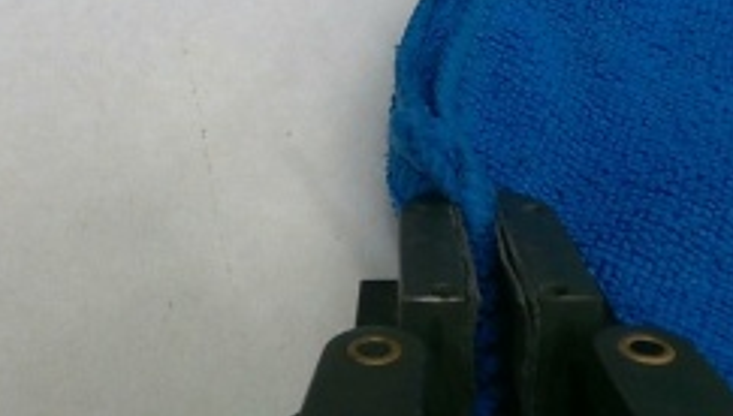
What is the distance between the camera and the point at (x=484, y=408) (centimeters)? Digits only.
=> 8.2
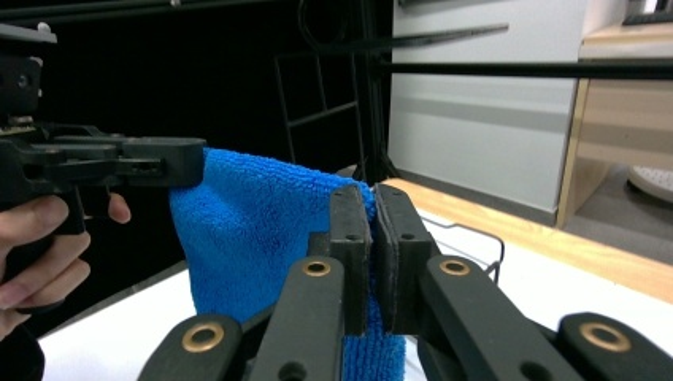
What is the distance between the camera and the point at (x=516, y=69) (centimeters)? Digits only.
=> 101.6
